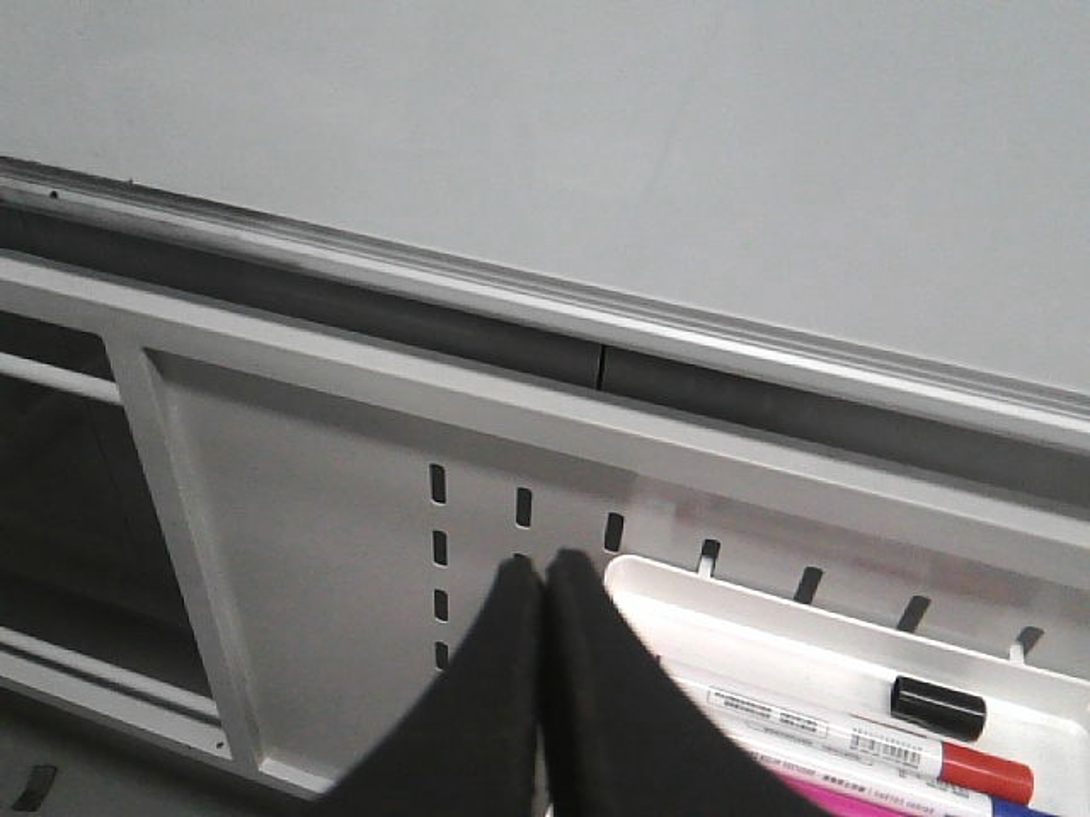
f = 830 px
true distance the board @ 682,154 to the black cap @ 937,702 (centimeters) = 23
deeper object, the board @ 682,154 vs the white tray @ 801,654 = white tray
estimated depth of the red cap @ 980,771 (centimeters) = 30
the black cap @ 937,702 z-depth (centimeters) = 32
